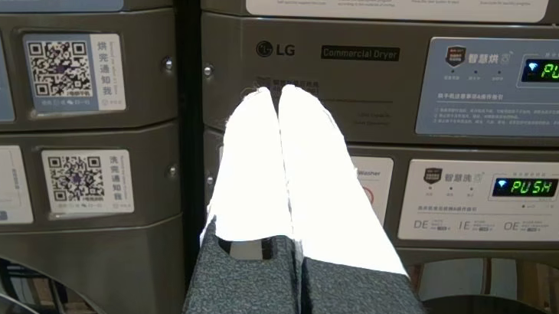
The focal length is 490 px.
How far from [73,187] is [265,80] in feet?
0.862

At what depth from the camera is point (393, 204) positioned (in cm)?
58.3

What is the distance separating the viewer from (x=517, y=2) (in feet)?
1.570

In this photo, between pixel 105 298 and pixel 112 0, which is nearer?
pixel 112 0

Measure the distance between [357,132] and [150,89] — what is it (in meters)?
0.230

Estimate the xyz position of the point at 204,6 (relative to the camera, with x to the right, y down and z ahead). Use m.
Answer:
(-0.078, -0.156, 0.501)

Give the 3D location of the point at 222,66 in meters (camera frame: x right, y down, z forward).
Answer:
(-0.061, -0.096, 0.517)

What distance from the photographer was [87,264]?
2.048ft

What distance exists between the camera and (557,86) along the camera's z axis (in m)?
0.522

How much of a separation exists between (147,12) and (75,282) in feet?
1.191

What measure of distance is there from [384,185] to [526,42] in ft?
0.665

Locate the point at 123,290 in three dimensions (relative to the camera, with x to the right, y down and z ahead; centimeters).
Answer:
(-20.7, 17.6, 65.4)

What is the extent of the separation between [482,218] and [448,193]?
5.7 centimetres

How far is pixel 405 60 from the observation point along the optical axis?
50.1 centimetres

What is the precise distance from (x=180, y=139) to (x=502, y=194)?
375 mm

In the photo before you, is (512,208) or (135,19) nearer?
(135,19)

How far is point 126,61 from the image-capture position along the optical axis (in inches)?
20.16

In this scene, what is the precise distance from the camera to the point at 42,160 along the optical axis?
55.0 cm

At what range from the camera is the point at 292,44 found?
1.621ft

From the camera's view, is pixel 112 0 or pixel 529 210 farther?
pixel 529 210

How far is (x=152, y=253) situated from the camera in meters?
0.636
